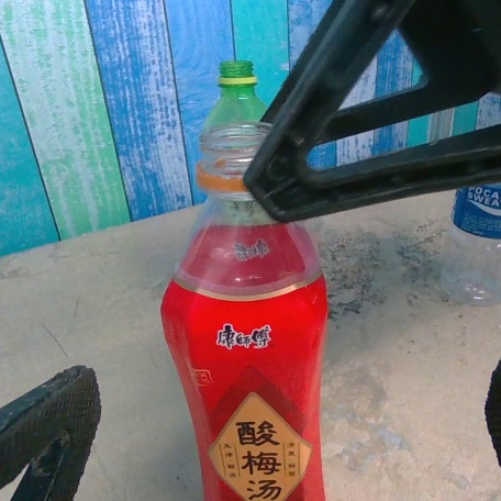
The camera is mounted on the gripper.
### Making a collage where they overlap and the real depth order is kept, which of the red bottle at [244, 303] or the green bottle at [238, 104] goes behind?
the green bottle

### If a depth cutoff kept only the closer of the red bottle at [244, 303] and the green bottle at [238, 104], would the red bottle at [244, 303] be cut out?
no

